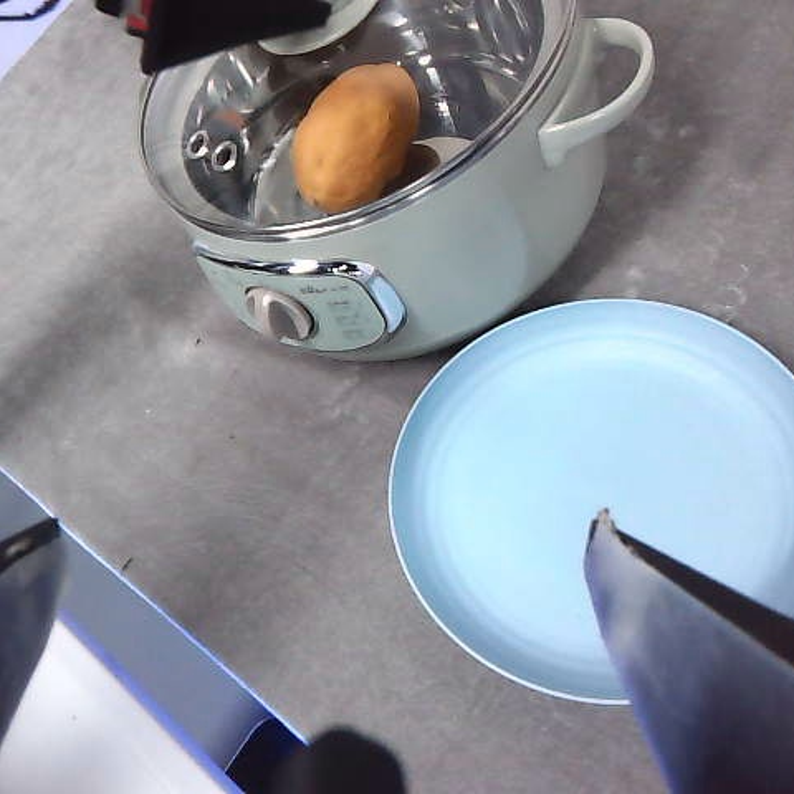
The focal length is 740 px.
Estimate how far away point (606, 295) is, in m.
0.424
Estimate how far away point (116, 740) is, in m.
0.409
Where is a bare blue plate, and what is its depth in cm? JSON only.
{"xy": [617, 495], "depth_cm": 36.6}
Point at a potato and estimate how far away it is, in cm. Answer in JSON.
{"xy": [356, 134], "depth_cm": 41.7}
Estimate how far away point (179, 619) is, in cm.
43.0
